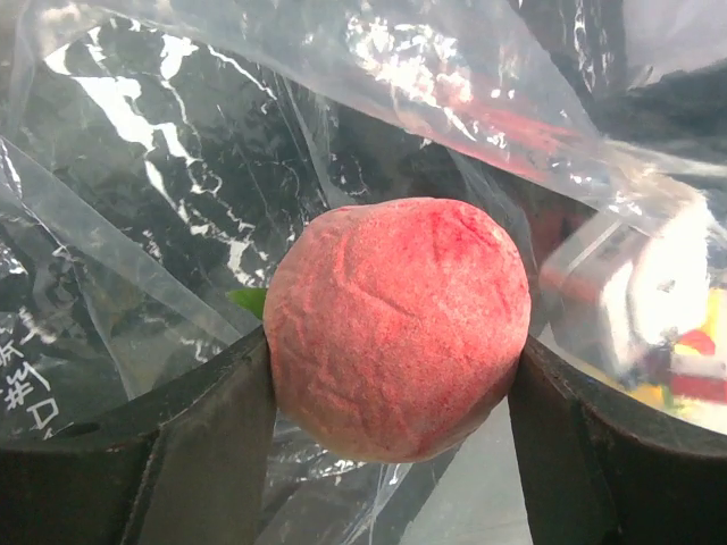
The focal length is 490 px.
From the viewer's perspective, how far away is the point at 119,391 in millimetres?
197

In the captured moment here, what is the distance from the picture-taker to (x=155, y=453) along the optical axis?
7.0cm

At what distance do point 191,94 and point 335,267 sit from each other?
4.69 inches

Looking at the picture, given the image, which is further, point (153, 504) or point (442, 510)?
point (442, 510)

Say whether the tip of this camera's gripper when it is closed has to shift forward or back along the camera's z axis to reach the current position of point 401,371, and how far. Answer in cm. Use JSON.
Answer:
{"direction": "back", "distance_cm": 3.4}

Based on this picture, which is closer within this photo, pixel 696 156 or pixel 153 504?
pixel 153 504

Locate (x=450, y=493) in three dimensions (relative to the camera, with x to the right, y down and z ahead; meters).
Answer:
(0.072, 0.181, 0.395)

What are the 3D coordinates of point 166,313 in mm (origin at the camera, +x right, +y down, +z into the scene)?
(-79, 17, 205)

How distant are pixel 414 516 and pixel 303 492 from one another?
12.1 cm

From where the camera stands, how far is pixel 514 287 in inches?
4.79

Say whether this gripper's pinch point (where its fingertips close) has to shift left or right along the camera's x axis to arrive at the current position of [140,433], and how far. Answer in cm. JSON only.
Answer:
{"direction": "left", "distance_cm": 4.1}

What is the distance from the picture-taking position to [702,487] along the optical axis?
0.156ft

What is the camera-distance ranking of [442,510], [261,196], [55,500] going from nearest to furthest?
[55,500]
[261,196]
[442,510]

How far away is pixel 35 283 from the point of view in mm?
172

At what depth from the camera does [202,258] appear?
0.213m

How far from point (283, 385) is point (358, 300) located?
0.104ft

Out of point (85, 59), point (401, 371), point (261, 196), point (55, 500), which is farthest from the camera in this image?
point (261, 196)

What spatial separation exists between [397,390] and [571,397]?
4.2 cm

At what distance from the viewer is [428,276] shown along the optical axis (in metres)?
0.116

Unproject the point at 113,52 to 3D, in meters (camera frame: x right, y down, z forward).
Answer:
(-0.087, -0.076, 0.177)

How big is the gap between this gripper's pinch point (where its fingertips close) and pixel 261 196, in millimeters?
111

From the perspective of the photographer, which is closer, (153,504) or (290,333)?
(153,504)

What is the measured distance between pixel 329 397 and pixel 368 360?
0.014m

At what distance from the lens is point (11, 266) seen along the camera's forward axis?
0.167m

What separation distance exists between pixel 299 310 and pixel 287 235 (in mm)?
124

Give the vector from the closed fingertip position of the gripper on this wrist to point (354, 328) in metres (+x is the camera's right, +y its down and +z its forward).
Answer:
(-0.011, -0.006, -0.032)

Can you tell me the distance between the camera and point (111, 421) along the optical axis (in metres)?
0.079
